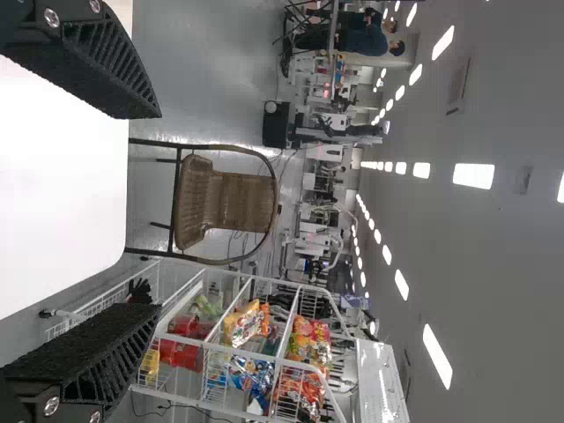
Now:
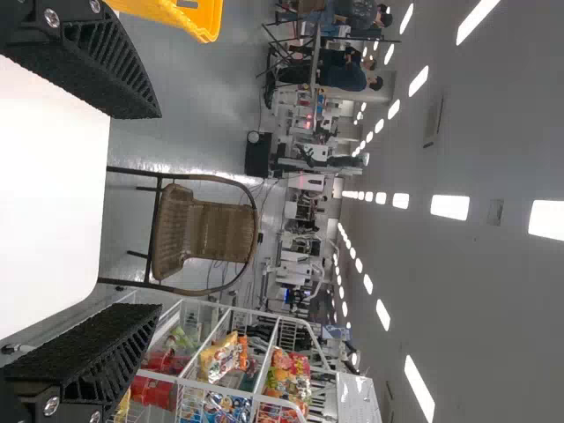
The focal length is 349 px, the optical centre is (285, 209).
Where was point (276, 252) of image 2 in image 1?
[294, 223]
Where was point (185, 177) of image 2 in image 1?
[204, 147]
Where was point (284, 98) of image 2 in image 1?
[301, 65]
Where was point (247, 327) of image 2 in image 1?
[268, 296]
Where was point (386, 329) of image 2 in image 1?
[405, 299]
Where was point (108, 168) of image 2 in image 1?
[130, 140]
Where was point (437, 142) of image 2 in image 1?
[462, 108]
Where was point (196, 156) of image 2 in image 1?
[214, 127]
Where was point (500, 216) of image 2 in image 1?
[527, 184]
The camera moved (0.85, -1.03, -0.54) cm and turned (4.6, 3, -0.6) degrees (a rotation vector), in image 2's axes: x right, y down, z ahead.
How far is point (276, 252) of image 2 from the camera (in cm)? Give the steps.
In image 1: (294, 223)
Lens distortion: small
Corrected for the turn = (294, 223) rotated by (-4.6, -3, 0.6) degrees = (275, 251)
Disparity in x = 275 - 276 = -1 px, too small to triangulate
Depth by eye ≈ 904.5 cm
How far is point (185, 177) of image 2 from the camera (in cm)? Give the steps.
In image 1: (204, 147)
Lens distortion: small
Corrected for the turn = (204, 147) rotated by (-4.6, -3, 0.6) degrees = (186, 174)
Disparity in y = 174 - 177 = -3 px, too small to triangulate
Depth by eye ≈ 151.1 cm
